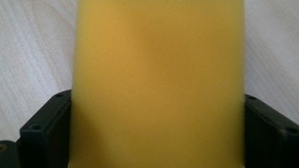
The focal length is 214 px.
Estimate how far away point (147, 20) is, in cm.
8.3
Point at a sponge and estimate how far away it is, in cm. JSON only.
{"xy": [158, 90], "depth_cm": 8.1}
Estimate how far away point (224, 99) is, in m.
0.081
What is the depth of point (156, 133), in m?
0.080
